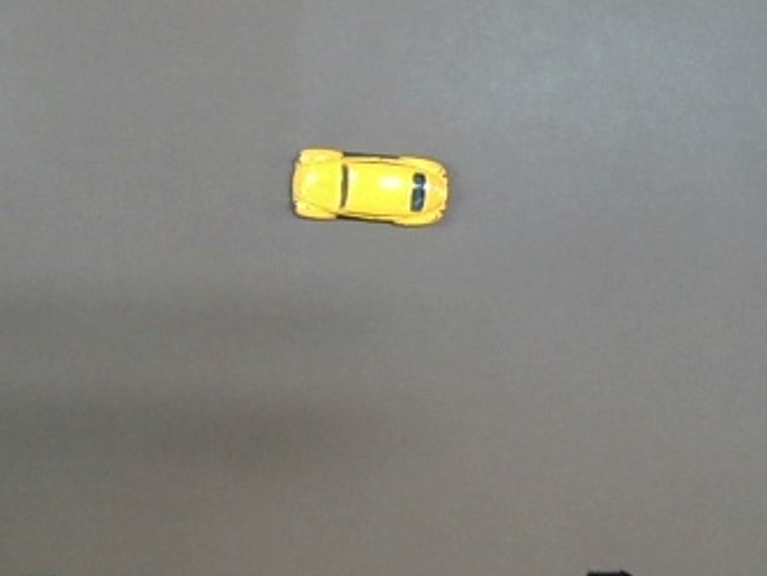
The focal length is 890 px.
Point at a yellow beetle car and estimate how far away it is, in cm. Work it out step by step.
Location: (337, 185)
Edges: (292, 182), (448, 194)
Size in the image = sqrt((448 - 292)^2 + (194 - 182)^2) = 156 px
True size ≈ 10.6 cm
Depth = focal length * true size / size in the image = 890 * 10.6 / 156 = 60.5 cm
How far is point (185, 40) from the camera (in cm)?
62.5
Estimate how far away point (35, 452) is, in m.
0.66
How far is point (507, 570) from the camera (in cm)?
65.3
